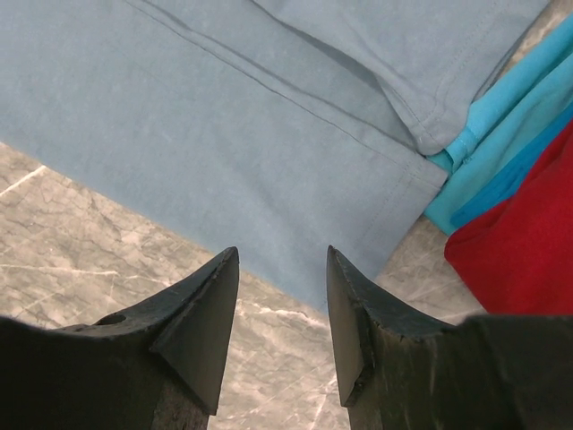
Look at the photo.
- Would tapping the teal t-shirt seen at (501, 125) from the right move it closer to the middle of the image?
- Yes
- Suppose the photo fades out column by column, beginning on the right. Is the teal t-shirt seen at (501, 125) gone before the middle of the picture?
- Yes
